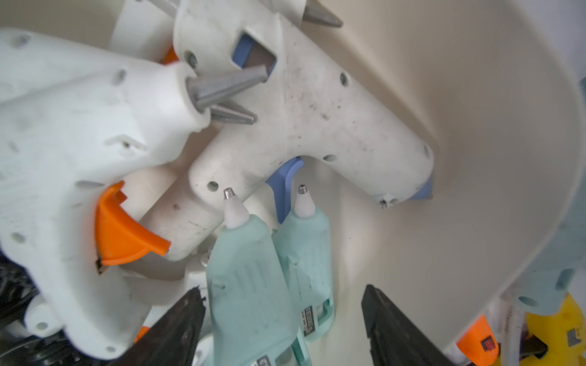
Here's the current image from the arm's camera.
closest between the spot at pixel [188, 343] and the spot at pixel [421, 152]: the spot at pixel [188, 343]
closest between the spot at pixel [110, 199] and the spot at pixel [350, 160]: the spot at pixel [110, 199]
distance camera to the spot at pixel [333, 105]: 9 centimeters
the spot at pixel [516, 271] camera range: 9 centimeters
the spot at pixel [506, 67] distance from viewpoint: 9 centimeters
